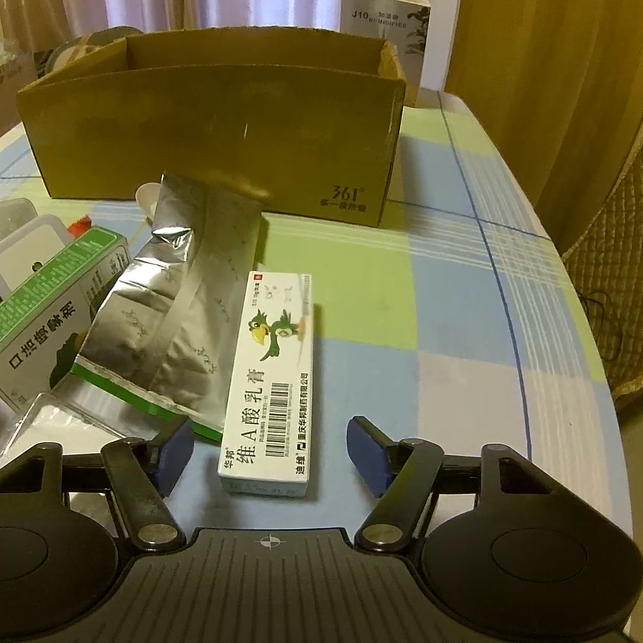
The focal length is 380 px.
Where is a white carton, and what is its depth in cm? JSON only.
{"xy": [266, 433], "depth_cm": 16.8}
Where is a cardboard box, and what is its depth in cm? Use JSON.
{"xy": [289, 119], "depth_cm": 24.5}
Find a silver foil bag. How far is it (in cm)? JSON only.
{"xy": [161, 338], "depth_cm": 18.4}
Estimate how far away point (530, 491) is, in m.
0.066
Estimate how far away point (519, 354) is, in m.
0.227
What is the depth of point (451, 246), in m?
0.296
